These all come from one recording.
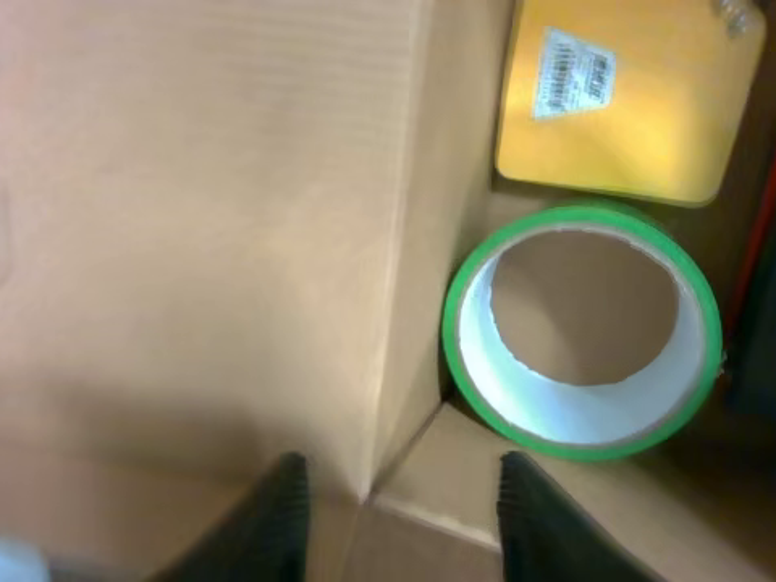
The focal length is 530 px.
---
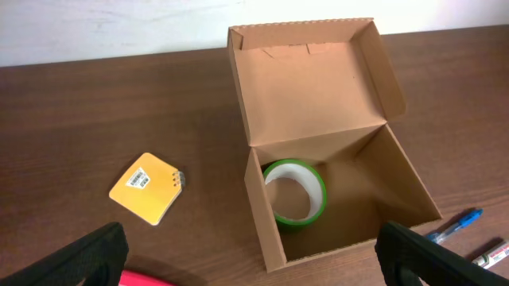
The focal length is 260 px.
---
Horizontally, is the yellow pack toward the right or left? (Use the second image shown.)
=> Left
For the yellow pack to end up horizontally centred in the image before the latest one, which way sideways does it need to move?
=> Left
